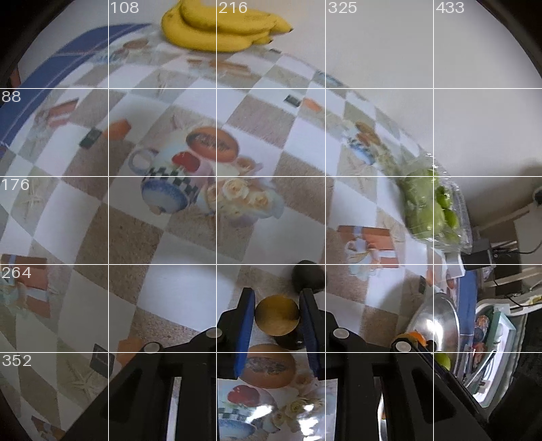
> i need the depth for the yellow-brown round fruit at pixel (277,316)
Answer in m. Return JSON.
{"estimate_m": 0.113}
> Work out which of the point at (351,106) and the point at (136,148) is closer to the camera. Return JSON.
{"estimate": "point at (136,148)"}
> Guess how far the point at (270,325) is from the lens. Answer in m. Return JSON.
{"estimate_m": 0.114}
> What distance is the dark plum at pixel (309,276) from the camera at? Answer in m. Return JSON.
{"estimate_m": 0.158}
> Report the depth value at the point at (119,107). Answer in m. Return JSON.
{"estimate_m": 0.146}
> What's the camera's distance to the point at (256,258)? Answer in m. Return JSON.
{"estimate_m": 0.168}
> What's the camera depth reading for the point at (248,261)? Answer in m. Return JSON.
{"estimate_m": 0.165}
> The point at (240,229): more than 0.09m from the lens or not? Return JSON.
{"estimate": true}
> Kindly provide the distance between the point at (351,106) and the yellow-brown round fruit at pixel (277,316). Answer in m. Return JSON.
{"estimate_m": 0.345}
